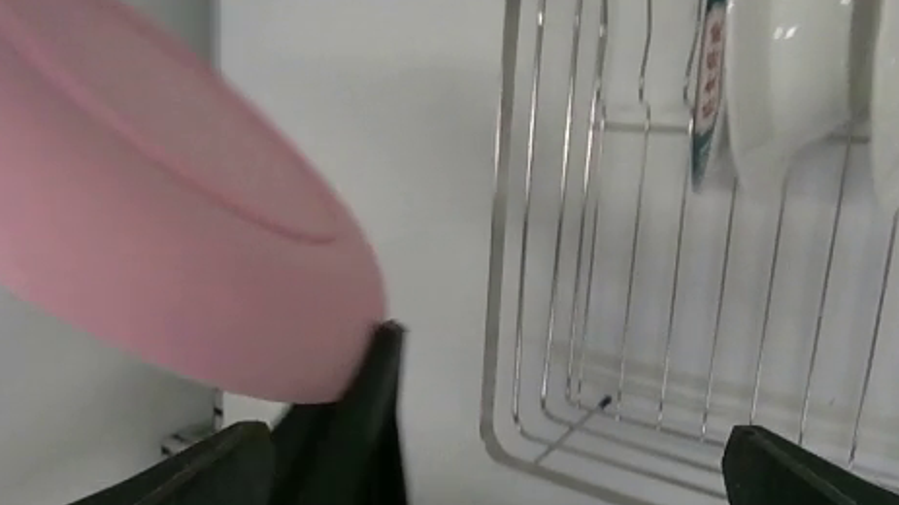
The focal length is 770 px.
Question: does the pink plate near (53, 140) fall within 82 millimetres of gripper tips
Yes or no?
Answer: no

